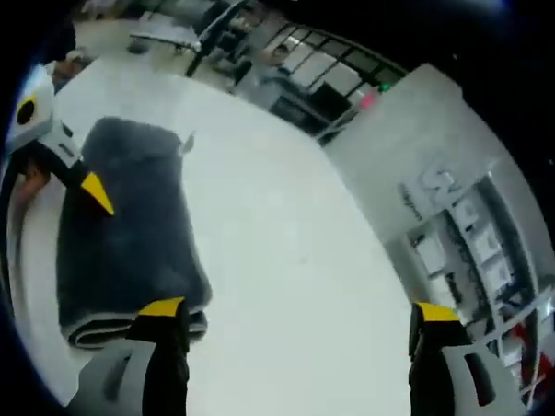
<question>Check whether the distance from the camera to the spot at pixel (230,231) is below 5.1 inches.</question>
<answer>no</answer>
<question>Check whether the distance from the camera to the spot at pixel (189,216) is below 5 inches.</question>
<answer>no</answer>
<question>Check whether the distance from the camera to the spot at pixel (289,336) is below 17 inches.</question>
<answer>yes</answer>
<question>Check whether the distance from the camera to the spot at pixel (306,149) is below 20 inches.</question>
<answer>no</answer>
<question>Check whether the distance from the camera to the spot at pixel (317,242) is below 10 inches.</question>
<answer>no</answer>
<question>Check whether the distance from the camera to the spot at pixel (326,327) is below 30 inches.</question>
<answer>yes</answer>
